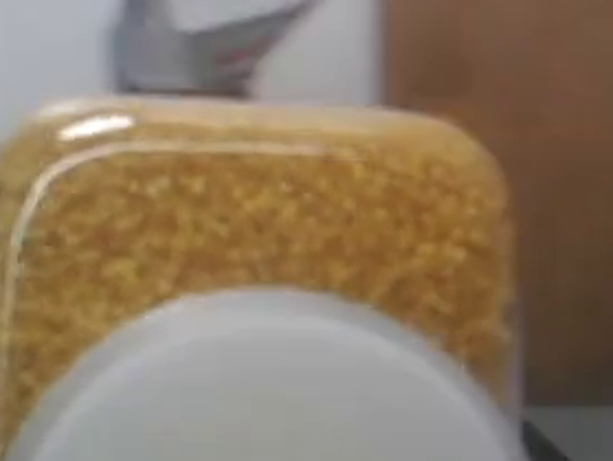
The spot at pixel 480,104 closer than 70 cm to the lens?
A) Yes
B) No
A
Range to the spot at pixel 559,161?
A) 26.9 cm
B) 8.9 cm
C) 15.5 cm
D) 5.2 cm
A
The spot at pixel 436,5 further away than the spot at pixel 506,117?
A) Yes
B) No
A
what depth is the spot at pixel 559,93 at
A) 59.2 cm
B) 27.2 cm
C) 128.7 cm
B
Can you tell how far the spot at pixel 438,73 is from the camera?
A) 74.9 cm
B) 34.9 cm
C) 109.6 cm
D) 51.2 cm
B
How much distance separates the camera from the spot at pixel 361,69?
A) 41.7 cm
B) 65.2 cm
A
